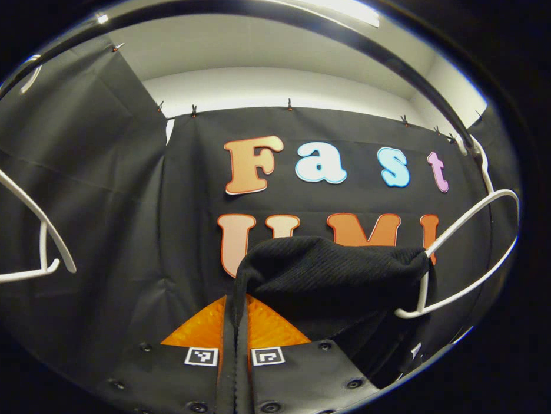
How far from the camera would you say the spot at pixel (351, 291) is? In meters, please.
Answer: 0.142 meters
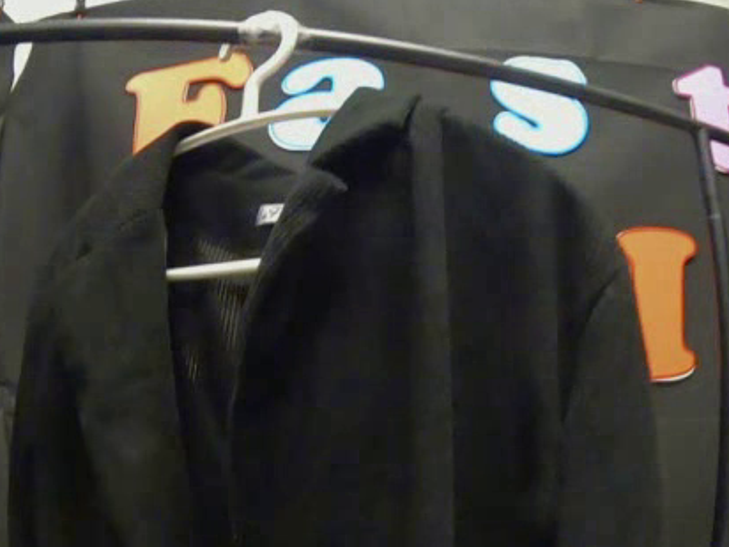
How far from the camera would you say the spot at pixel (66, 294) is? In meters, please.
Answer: 0.321 meters
